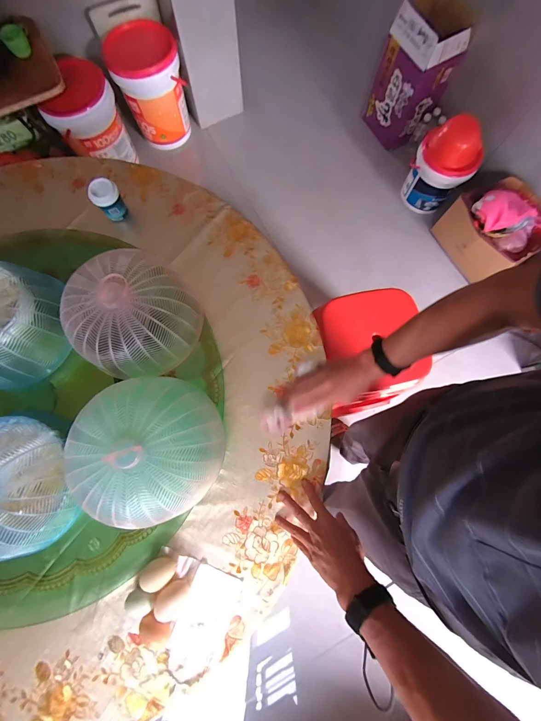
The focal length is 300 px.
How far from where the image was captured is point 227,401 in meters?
0.61

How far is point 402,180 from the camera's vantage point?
158.2 centimetres

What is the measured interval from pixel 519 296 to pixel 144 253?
23.05 inches

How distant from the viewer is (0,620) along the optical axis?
51.3 centimetres

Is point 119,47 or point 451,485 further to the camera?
point 119,47

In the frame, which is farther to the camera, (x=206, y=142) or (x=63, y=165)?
(x=206, y=142)

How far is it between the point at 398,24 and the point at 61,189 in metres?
1.45

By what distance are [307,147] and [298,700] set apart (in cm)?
296.0

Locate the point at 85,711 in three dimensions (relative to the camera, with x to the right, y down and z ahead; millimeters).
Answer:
(-309, 586, 497)

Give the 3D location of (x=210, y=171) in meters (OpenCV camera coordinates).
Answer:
(-0.323, -1.025, 1.616)

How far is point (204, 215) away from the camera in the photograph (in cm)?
69.9

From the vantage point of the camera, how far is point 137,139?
1518 millimetres

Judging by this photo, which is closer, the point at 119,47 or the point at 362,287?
the point at 119,47

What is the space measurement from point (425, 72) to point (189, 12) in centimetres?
99.1

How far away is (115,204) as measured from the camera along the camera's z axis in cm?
63.5

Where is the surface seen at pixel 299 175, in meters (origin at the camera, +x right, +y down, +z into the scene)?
(0.160, -1.027, 1.654)

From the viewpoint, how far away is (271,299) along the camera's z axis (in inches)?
25.56

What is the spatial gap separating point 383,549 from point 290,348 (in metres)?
0.39

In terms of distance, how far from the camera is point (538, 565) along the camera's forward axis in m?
0.21

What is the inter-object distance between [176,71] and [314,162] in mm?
754

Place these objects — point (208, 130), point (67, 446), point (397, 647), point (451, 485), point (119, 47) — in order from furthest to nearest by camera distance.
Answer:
point (208, 130) → point (119, 47) → point (67, 446) → point (397, 647) → point (451, 485)

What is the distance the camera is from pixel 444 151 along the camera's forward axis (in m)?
1.27

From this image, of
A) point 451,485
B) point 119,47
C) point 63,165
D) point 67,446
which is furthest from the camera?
point 119,47
